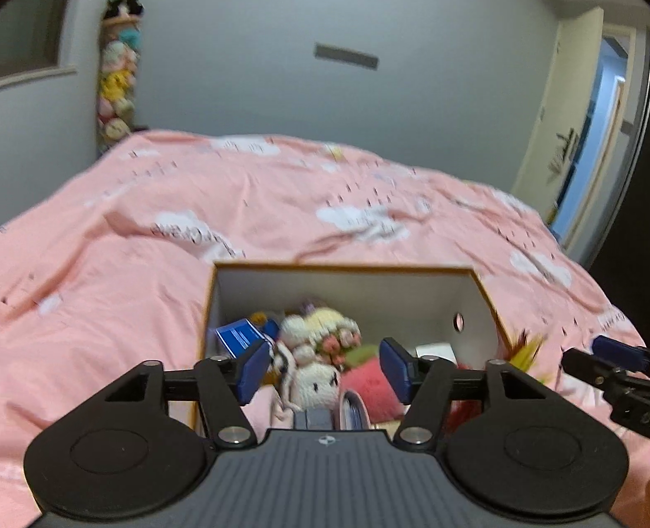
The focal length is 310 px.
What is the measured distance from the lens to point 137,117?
1.54 meters

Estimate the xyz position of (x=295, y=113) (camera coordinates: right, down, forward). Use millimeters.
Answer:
(-178, -881, 1685)

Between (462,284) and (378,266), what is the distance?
114mm

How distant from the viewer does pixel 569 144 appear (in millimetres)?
1400

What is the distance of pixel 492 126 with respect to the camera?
1.78 meters

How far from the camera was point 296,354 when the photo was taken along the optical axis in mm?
298

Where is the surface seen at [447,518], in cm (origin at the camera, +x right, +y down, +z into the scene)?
(2.0, 4.2, 3.5)

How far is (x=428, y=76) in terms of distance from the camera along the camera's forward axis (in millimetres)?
1618

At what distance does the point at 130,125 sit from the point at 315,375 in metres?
1.87

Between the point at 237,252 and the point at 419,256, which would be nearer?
the point at 237,252

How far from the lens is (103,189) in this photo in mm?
556

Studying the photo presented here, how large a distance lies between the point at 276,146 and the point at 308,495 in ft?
3.61

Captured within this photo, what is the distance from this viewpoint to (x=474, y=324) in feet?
1.16

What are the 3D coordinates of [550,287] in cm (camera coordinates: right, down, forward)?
(56.2, 5.5, 63.3)

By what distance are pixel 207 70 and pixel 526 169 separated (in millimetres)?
2300

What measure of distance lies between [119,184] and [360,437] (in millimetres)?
752

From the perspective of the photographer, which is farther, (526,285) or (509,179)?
(509,179)

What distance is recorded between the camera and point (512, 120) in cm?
176.5

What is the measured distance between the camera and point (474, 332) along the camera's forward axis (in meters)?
0.35

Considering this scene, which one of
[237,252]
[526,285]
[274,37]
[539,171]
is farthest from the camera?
[539,171]

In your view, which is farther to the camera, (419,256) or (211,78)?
(211,78)

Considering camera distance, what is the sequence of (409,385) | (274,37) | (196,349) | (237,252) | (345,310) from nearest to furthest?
(409,385)
(196,349)
(345,310)
(237,252)
(274,37)

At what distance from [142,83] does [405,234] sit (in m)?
1.84
